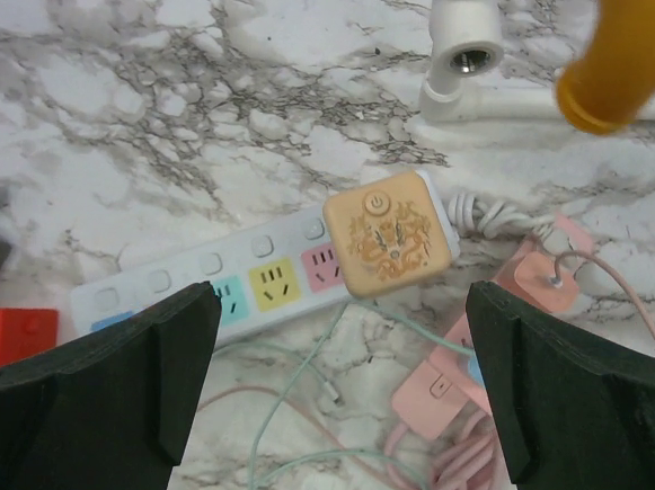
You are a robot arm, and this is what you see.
Where's the red cube socket @ column 25, row 330 relative to the claw, left or right? left
Is the gripper going to be short of the pink power strip @ column 439, row 389 even after moving 8cm in the direction it points? no
What's the distance to the red cube socket @ column 25, row 330 from the camera position? Report lengths in cm. 33.5
